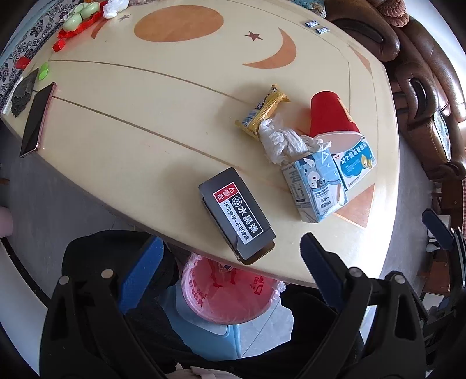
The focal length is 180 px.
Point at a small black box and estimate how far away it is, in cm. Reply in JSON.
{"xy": [229, 200], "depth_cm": 20.0}
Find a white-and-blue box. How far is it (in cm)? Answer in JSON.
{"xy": [313, 178], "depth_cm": 20.5}
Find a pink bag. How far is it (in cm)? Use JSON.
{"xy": [227, 296], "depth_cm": 50.9}
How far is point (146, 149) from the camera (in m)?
0.219
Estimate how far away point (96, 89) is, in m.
0.212
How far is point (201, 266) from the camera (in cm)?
55.3
